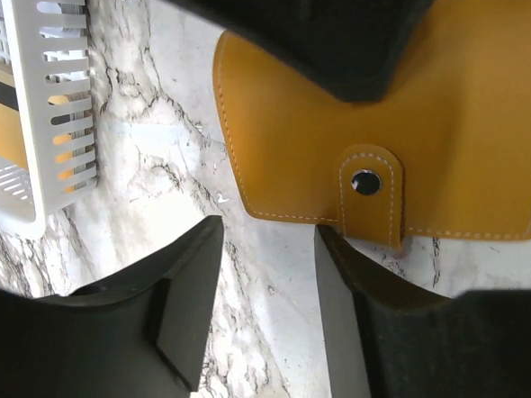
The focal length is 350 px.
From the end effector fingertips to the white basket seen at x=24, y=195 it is 15.0 centimeters.
